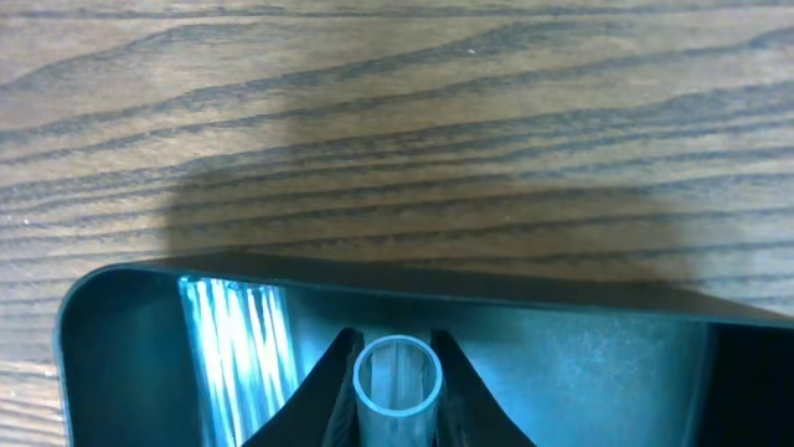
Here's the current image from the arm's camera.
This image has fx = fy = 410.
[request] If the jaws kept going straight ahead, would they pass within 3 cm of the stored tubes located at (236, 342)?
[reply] nope
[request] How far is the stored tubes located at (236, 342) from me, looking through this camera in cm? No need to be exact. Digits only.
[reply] 14
